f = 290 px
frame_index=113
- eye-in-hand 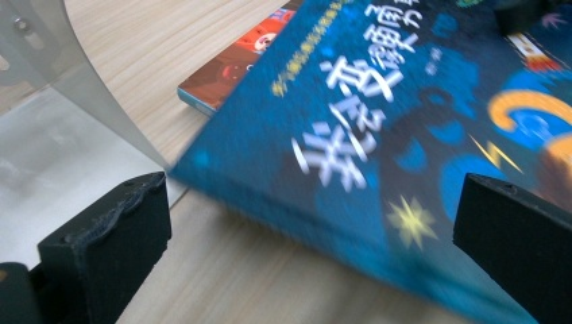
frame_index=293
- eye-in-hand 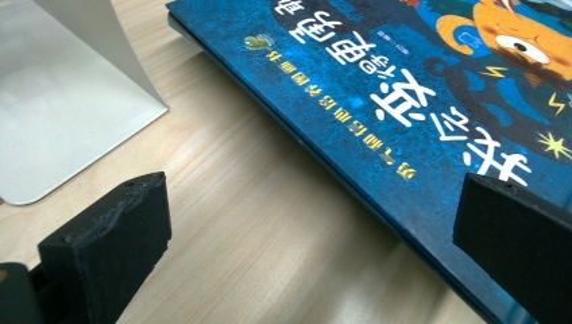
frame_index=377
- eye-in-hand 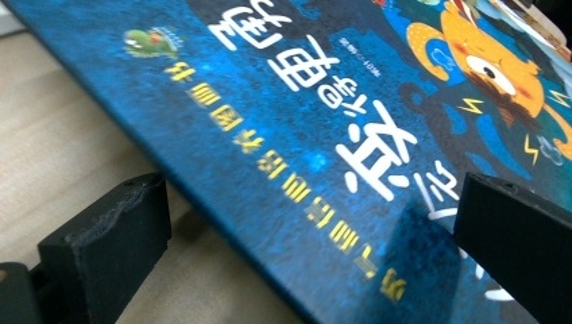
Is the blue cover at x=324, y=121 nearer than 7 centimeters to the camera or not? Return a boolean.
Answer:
false
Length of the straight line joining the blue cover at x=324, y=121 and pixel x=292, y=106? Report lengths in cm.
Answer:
1.2
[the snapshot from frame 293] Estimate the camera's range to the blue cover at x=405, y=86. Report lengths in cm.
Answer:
15.8
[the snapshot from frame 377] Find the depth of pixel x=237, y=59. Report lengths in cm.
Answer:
9.7
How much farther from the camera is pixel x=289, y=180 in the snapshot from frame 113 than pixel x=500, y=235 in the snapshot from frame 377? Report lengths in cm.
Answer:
5.2
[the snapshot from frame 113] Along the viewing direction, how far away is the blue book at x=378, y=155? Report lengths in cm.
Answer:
13.1
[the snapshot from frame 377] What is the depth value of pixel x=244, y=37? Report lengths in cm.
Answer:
10.4
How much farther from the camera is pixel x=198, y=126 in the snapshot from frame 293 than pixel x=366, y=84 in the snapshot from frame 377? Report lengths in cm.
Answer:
4.8
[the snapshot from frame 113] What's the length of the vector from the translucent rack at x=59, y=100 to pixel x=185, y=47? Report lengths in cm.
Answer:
9.4
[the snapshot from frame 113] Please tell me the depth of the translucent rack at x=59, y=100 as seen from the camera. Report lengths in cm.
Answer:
19.7
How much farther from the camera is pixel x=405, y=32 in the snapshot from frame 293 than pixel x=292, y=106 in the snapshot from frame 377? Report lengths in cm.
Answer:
8.6
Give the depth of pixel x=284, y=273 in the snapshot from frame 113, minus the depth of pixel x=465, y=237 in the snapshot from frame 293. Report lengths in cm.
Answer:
6.0
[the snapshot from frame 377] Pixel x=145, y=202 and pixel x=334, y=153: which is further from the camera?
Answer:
pixel x=334, y=153
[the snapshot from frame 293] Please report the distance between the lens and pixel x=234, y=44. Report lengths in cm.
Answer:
15.5
